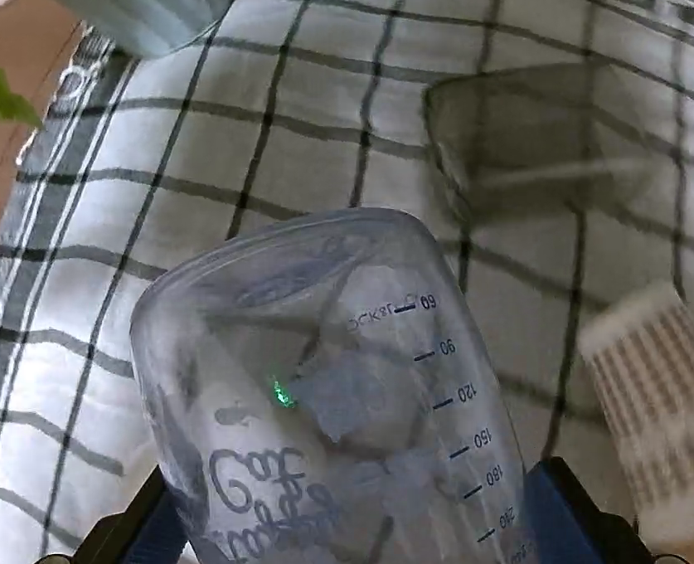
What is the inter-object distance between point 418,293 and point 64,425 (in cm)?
24.5

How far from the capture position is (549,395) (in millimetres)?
218

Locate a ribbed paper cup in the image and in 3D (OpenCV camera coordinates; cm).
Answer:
[677, 414], at (12.1, 4.6, 15.5)

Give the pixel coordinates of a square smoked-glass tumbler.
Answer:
[536, 147]

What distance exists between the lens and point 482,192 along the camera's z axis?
21.0 centimetres

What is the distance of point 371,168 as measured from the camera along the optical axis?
0.27m

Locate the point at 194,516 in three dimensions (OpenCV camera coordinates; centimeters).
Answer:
(-3.1, 4.7, 9.3)

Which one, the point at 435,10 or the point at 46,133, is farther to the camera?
the point at 46,133

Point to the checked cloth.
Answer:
[521,31]

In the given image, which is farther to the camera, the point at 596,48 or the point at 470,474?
the point at 596,48

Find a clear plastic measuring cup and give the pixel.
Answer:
(347, 436)

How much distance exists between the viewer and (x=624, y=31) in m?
0.27

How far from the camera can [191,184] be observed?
0.925ft

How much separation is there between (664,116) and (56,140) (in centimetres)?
39.7

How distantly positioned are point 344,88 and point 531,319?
166 millimetres

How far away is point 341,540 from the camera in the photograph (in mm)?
91

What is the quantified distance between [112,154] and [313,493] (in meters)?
0.28

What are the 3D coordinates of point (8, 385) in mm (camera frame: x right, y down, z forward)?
(-215, 60, 268)

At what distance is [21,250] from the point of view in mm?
293

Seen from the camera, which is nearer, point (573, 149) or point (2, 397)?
point (573, 149)

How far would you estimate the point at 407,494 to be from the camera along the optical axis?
3.70 inches
